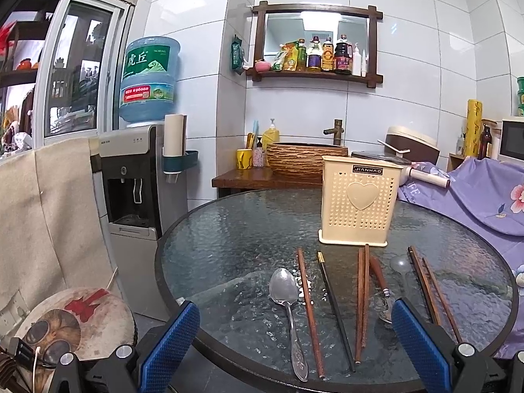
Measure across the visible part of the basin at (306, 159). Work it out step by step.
True size ≈ 16.1 cm
Edges: (305, 181), (308, 143)
Size in the image = √((308 − 305)² + (181 − 143)²) = 38 px
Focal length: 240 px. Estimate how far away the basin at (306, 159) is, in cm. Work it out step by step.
Depth = focal length × true size ÷ size in the image = 240 × 16.1 ÷ 38 = 101.7 cm
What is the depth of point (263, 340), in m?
0.228
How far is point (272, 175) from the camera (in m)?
1.080
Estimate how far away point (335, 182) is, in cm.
39.7
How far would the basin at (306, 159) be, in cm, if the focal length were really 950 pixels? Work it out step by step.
Depth = focal length × true size ÷ size in the image = 950 × 16.1 ÷ 38 = 402.5 cm
